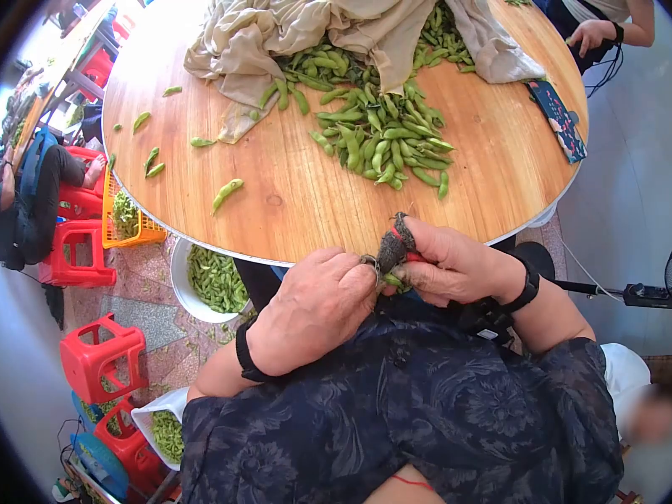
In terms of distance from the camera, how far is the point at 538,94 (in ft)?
0.897

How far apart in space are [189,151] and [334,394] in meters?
0.344

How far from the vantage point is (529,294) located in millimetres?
209

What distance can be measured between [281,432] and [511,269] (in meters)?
0.247

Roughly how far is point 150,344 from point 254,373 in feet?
4.249

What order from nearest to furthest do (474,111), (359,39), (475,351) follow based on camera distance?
(475,351) < (359,39) < (474,111)

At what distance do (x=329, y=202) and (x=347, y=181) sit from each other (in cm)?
3.3

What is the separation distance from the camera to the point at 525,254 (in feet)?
3.339

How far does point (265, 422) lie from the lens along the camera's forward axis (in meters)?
0.184

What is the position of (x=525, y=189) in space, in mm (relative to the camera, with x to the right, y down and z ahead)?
(269, -91, 287)

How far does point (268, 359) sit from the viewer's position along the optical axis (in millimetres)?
211

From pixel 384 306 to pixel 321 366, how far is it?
0.561 ft

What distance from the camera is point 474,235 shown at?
0.948 ft

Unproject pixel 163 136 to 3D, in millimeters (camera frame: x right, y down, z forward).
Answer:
(-265, -174, 298)

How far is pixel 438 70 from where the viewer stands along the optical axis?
11.47 inches

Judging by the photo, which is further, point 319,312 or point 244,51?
point 244,51

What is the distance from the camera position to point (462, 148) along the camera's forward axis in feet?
0.952

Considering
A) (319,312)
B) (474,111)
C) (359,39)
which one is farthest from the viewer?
(474,111)

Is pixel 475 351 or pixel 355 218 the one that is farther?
pixel 355 218

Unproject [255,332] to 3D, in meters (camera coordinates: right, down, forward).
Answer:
(-0.076, 0.074, 0.223)

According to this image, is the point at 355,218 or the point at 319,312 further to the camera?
the point at 355,218

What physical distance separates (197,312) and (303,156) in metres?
0.669

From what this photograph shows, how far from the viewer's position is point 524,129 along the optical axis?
0.950 ft
